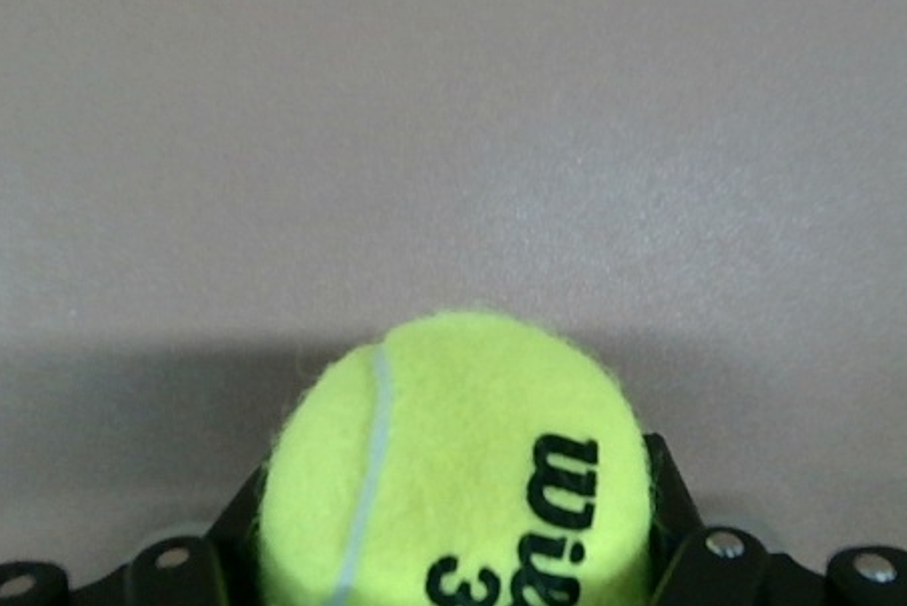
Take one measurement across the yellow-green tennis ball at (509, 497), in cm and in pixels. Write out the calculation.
True span ≈ 5.6 cm
Endpoints: (262, 497), (650, 497)
Span in the image = 650 − 262 = 388 px
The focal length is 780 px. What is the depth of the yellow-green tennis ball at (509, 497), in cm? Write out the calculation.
Distance = focal length × true span ÷ span in the image = 780 × 5.6 ÷ 388 = 11.3 cm
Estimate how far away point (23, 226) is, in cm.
17.4
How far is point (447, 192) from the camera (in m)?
0.178
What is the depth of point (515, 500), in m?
0.105
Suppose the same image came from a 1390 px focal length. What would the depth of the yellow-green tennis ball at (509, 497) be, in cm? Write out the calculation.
Distance = focal length × true span ÷ span in the image = 1390 × 5.6 ÷ 388 = 20.1 cm
